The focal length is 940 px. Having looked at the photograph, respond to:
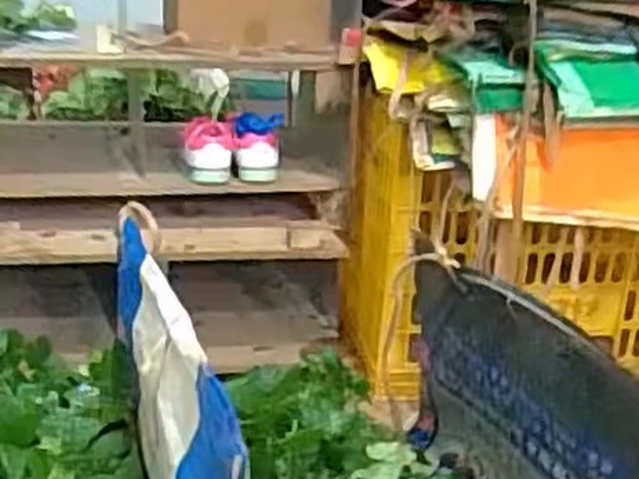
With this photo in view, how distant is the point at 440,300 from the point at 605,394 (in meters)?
0.39

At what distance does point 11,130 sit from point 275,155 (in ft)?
2.27

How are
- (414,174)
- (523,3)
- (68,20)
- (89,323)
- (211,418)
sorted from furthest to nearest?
(68,20) > (89,323) > (414,174) > (523,3) > (211,418)

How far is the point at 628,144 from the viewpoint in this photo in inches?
60.79

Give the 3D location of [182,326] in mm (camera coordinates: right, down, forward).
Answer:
(-128, 82, 872)

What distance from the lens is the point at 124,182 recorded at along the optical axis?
178.2 centimetres

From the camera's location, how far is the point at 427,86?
5.156 feet

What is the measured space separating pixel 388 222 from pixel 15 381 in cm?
81.5

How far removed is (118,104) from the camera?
2.59m

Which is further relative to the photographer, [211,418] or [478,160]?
[478,160]

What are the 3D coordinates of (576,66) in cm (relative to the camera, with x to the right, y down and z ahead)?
(39.2, -25.9, 148.1)

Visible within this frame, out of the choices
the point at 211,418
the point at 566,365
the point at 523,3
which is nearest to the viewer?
the point at 211,418

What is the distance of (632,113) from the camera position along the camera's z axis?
145.9 cm

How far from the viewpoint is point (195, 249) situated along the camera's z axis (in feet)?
5.59

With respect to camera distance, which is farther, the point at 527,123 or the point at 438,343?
the point at 527,123

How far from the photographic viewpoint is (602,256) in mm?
1822

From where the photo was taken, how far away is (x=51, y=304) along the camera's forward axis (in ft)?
6.43

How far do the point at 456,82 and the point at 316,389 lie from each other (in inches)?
21.04

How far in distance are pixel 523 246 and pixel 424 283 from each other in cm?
57.2

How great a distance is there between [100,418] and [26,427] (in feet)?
0.29

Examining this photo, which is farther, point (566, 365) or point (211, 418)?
point (566, 365)

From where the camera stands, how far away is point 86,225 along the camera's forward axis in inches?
67.41

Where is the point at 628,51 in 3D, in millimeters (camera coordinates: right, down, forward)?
(473, -282, 1486)
